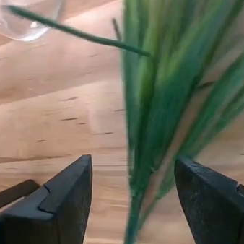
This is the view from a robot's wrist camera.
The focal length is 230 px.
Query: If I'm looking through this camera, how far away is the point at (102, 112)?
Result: The camera is 147mm from the point at (102, 112).
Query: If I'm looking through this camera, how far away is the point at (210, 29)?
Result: The camera is 116mm from the point at (210, 29).
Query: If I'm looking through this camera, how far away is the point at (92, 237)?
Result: The camera is 164mm from the point at (92, 237).
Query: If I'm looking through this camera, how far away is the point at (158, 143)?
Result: The camera is 134mm from the point at (158, 143).
